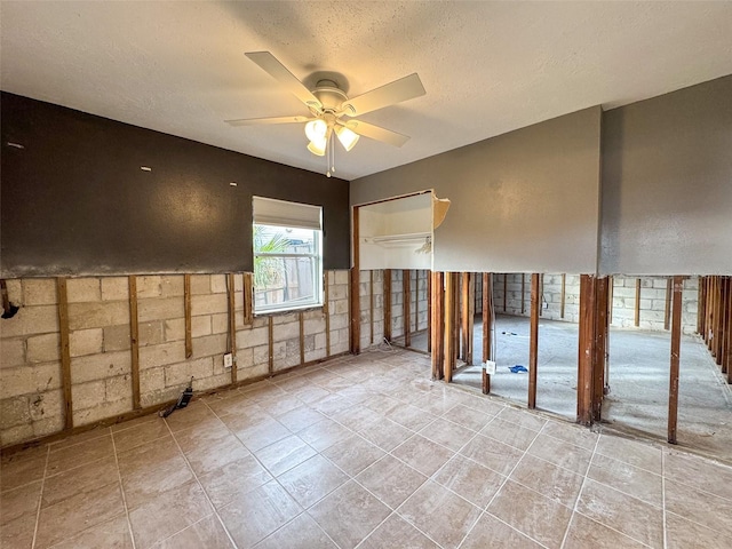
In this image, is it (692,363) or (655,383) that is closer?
(655,383)

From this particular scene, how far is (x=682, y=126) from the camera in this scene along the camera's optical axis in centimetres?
208

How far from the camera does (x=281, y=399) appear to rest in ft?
9.73

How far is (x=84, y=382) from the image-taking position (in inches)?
94.6

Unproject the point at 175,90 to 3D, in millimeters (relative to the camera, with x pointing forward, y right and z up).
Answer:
(2080, -1342, 1294)

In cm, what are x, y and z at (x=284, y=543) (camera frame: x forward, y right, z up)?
(145, -40, -132)

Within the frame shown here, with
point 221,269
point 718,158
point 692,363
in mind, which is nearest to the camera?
point 718,158

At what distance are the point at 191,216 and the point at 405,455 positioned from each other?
2879mm

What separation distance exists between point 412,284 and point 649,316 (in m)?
5.07

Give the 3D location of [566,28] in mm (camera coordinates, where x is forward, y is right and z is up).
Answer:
(1516, 1031, 1266)

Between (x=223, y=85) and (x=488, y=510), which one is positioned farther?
(x=223, y=85)

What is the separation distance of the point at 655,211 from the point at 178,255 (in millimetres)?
4051

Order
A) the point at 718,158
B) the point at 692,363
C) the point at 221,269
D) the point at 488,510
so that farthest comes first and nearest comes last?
the point at 692,363 > the point at 221,269 > the point at 718,158 > the point at 488,510

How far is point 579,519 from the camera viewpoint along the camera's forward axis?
1.56m

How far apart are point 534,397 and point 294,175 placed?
3.55 meters

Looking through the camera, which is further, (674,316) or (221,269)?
(221,269)

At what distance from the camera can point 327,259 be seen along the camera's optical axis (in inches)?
160

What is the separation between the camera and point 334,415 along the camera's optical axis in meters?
2.65

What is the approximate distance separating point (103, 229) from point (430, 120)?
2.91 metres

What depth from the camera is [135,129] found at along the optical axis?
103 inches

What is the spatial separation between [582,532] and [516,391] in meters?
1.65

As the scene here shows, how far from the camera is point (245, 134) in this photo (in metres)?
2.78

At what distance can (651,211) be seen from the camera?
2.21 metres
